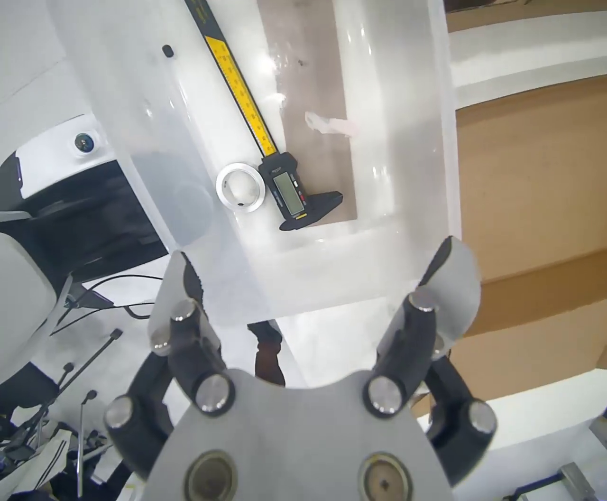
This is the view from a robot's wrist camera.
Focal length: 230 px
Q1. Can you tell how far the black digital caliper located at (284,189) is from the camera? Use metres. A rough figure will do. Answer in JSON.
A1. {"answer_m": 0.22}

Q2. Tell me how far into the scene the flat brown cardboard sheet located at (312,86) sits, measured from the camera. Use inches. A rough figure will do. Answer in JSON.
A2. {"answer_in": 8}

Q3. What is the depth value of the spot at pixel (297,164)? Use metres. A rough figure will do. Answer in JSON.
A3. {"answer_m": 0.22}

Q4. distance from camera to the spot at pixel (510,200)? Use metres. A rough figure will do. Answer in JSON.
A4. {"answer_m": 0.23}

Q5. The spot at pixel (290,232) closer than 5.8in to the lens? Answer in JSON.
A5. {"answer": false}

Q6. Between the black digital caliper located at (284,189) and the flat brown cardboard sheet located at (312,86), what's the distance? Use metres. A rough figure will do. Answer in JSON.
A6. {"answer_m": 0.09}

